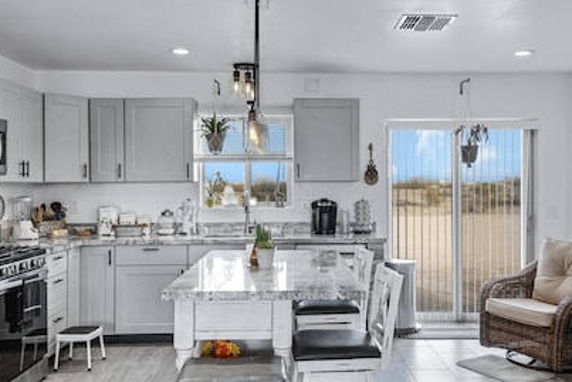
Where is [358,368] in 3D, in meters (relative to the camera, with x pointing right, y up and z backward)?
(0.33, -0.81, -2.57)

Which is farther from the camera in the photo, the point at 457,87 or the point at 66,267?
the point at 457,87

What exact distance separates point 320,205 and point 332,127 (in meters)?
0.79

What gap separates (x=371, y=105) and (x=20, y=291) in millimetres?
3626

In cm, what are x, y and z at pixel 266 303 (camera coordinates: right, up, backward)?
(-9, -51, -259)

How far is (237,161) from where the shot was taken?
19.0ft

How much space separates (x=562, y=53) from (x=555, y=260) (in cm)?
181

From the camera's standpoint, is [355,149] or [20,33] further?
[355,149]

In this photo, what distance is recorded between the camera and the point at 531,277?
4.73m

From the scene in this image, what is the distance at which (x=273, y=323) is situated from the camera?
8.51 feet

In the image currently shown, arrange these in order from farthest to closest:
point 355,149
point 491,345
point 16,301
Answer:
point 355,149 > point 491,345 > point 16,301

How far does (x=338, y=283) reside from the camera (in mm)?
2661

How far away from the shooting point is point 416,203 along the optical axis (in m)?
5.86

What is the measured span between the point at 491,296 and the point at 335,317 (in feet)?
5.79

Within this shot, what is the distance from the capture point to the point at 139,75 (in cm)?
575

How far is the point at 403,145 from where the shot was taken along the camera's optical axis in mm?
5857

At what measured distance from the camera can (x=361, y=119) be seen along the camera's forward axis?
5766 mm

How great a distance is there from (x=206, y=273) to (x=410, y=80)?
356cm

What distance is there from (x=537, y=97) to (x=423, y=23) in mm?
2448

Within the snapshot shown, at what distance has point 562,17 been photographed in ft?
12.5

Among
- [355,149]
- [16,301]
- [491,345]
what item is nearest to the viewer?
[16,301]

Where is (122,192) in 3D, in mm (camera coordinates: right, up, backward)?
(-1639, -14, -5755)

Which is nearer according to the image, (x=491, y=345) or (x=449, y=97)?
(x=491, y=345)
